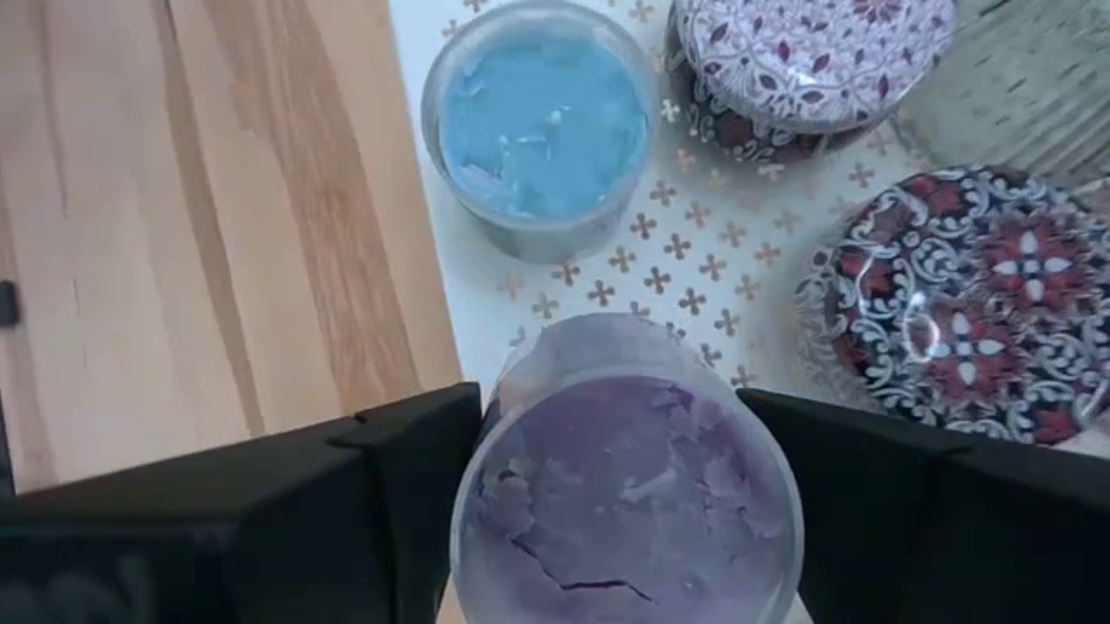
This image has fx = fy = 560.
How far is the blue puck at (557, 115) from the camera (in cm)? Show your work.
Real span: about 5.3 cm
Edges: (452, 191), (644, 54)
Span in the image = sqrt((644 - 452)^2 + (191 - 54)^2) = 236 px
Depth = focal length * real span / span in the image = 560 * 5.3 / 236 = 12.6 cm
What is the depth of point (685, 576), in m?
0.080
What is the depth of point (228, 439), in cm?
31.5
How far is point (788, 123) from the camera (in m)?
0.126
